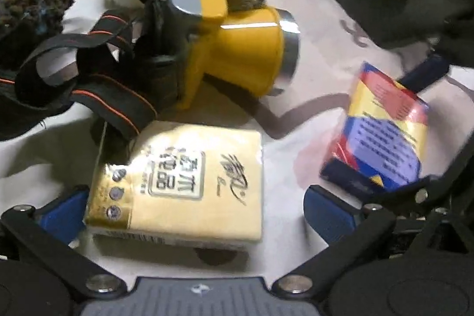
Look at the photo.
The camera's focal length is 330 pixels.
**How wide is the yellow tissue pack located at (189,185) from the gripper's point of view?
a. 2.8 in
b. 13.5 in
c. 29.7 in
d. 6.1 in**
a. 2.8 in

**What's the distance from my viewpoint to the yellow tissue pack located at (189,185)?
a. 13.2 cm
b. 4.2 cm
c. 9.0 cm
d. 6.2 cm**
a. 13.2 cm

